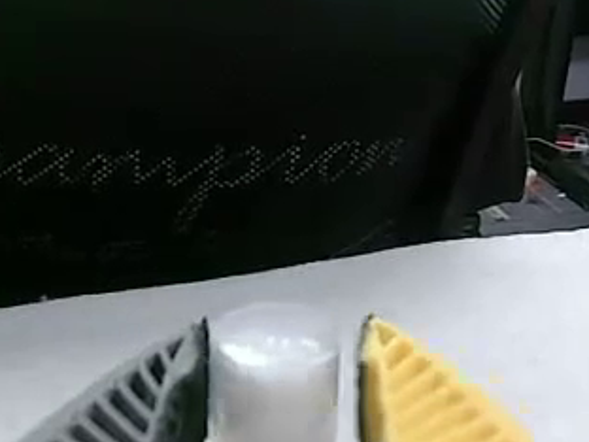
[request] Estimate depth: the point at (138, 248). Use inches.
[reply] 20.8 inches
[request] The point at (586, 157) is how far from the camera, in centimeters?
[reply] 202.0 centimeters
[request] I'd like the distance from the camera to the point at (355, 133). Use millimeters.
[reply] 511 millimeters
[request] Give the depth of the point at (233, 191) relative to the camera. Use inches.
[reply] 20.2 inches
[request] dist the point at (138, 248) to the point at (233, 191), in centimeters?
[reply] 7.0 centimeters
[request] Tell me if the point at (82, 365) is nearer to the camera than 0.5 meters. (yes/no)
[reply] yes
